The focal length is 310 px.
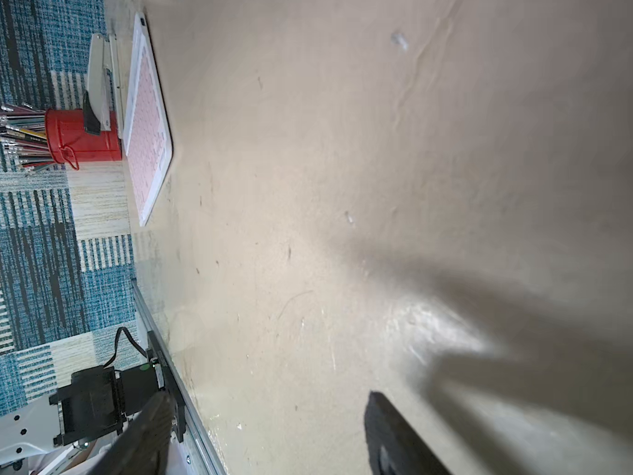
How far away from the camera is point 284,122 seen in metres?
0.139

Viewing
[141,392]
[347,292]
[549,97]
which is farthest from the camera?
[141,392]

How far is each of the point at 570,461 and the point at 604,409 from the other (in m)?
0.015

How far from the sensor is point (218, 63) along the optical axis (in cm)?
18.1

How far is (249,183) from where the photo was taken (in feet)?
0.565

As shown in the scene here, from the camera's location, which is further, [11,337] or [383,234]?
[11,337]

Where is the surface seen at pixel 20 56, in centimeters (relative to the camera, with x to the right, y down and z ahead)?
(-55.4, -31.7, 49.5)

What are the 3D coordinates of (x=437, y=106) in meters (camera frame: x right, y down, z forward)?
(0.031, -0.032, 0.088)

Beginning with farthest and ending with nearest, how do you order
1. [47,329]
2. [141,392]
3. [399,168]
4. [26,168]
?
[47,329], [26,168], [141,392], [399,168]

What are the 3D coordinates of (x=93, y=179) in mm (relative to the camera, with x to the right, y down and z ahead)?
(-492, -120, 614)

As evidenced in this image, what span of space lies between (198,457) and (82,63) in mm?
697

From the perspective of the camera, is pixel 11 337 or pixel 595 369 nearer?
pixel 595 369

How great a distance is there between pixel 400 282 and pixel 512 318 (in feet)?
0.099

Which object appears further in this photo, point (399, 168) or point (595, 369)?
point (399, 168)

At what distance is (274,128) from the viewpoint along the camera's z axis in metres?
0.146

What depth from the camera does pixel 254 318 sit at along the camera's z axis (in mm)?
191

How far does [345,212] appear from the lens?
119mm

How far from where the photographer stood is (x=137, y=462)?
0.213 ft

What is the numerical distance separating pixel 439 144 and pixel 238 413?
0.230 m

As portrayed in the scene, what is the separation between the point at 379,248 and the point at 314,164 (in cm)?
4.2

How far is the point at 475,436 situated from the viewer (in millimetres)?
94

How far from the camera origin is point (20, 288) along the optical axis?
56.5cm

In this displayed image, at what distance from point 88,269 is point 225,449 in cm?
58.7
